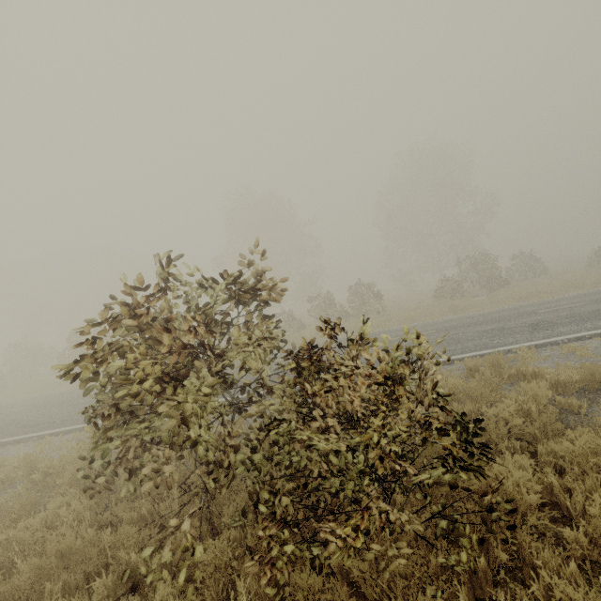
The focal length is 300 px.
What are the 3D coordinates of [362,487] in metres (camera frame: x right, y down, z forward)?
(0.56, 1.71, 2.74)

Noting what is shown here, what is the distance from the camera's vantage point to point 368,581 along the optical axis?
2758mm

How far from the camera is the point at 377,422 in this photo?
2.35 metres

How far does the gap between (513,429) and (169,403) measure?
4.96m

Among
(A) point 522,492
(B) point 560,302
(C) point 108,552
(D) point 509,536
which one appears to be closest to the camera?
(D) point 509,536

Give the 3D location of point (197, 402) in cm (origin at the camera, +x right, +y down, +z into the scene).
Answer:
(-105, 104, 307)

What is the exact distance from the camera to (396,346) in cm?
266

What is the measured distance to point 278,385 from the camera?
3117mm

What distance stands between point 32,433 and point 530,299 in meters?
22.7

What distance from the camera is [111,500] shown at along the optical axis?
5031 millimetres

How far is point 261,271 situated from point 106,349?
2.17 m

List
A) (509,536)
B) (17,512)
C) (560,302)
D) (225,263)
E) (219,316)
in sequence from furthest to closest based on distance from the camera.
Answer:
1. (225,263)
2. (219,316)
3. (560,302)
4. (17,512)
5. (509,536)

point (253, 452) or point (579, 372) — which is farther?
point (579, 372)

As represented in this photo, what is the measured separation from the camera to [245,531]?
142 inches

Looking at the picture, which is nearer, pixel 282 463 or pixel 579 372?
pixel 282 463

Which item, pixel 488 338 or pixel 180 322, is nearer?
pixel 180 322
